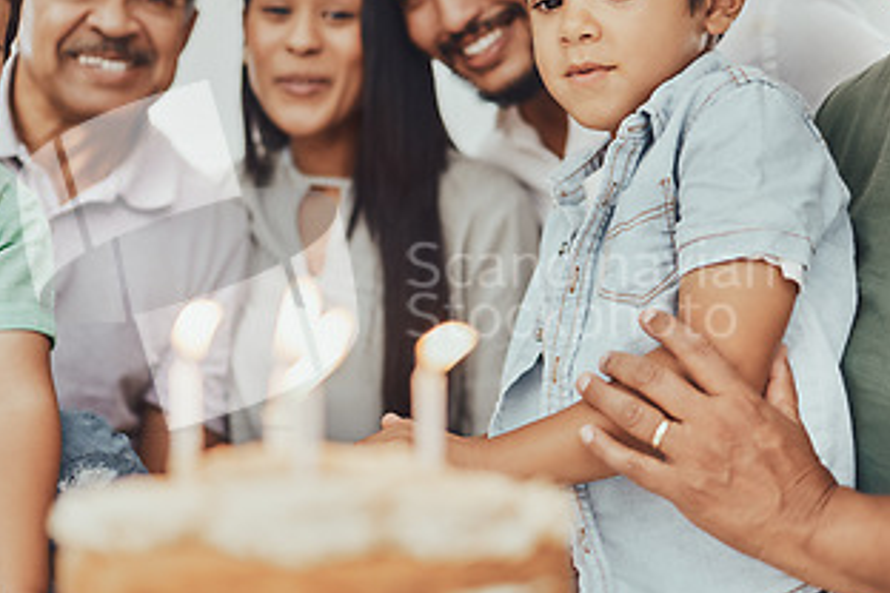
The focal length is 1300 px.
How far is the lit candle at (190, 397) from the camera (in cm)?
73.5
